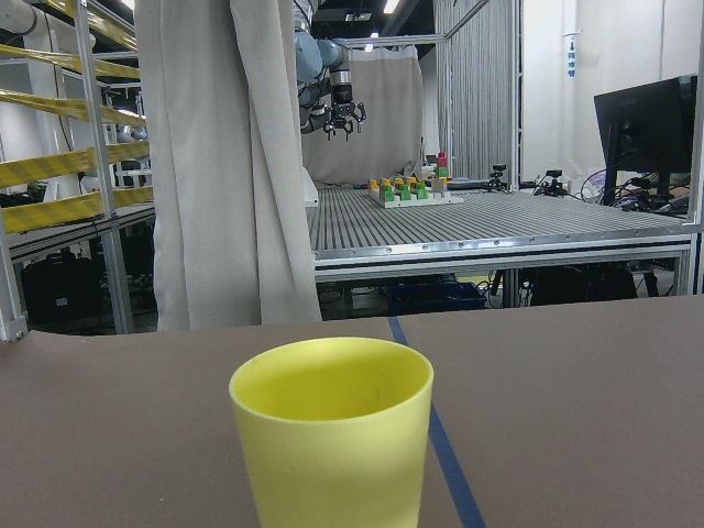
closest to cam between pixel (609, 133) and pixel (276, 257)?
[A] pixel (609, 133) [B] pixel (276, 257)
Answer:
[B] pixel (276, 257)
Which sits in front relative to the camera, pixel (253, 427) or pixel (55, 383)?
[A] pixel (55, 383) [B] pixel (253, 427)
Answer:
[B] pixel (253, 427)
